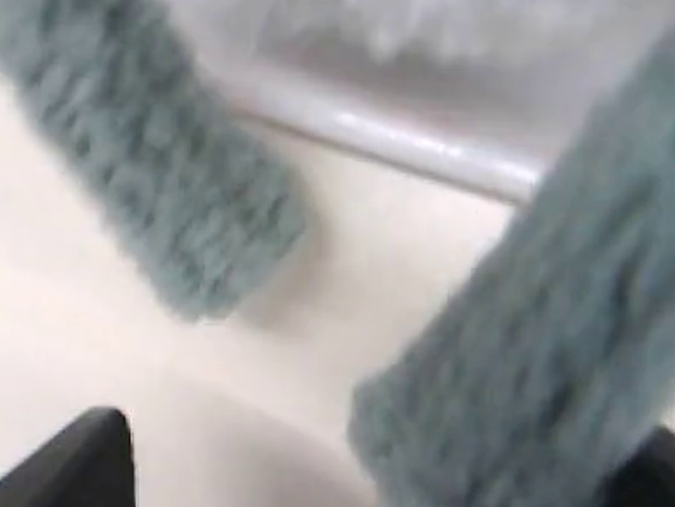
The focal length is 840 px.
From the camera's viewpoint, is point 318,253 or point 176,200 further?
point 318,253

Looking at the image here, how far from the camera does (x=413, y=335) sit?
0.15 metres

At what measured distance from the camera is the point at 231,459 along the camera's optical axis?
0.16 metres

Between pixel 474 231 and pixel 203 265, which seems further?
pixel 474 231

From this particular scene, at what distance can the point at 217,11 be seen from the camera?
16.0cm

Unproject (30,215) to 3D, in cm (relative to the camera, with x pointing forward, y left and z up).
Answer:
(16.9, 6.2, 0.8)

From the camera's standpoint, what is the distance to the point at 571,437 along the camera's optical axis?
9.6 cm

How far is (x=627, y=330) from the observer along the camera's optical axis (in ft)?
0.30

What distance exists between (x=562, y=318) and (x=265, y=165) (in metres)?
0.06

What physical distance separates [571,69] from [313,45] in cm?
4.6

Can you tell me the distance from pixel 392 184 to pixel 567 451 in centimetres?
6.9

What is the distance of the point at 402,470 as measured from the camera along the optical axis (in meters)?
0.11

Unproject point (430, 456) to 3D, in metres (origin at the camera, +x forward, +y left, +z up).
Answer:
(0.103, -0.011, -0.025)

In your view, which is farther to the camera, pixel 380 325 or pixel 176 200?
pixel 380 325

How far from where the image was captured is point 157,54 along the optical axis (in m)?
0.11

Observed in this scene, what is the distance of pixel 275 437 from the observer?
6.28 inches

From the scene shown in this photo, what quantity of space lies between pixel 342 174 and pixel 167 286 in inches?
1.69

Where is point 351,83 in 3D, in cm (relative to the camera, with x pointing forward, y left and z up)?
(15.4, -0.2, 3.1)

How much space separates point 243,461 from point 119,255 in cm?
4.7

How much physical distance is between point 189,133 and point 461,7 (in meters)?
0.06

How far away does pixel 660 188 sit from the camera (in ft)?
0.28
